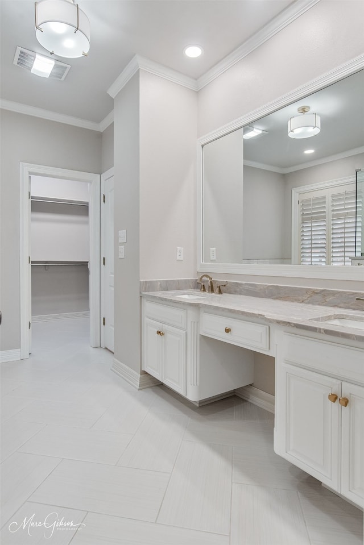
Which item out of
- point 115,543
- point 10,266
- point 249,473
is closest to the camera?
point 115,543

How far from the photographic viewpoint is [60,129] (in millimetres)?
3621

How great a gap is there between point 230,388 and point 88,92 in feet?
10.1

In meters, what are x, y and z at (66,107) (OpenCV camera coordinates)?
(-1.28, -1.83, 3.40)

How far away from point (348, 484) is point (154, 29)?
2.91 metres

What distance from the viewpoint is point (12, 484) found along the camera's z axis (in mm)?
1491

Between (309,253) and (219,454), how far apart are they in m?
1.35

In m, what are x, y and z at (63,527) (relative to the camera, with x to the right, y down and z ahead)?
(-0.49, 1.05, 1.26)

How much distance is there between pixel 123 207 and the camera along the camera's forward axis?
115 inches

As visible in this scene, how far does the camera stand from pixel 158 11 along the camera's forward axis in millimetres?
2070

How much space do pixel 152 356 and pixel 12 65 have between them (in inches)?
109

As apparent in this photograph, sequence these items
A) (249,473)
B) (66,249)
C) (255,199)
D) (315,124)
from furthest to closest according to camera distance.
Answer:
(66,249) > (255,199) > (315,124) > (249,473)

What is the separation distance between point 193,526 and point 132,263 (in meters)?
1.93

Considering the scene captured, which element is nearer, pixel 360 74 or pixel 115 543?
pixel 115 543

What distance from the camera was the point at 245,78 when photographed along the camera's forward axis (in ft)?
7.86

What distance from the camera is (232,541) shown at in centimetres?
120

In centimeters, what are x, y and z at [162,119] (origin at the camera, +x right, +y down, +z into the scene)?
(-17, -136, 272)

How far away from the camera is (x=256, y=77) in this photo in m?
2.30

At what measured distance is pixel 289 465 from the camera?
5.43 ft

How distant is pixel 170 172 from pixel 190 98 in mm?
765

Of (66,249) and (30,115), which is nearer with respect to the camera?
(30,115)

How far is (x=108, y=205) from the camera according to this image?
3717mm

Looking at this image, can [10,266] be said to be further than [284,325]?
Yes
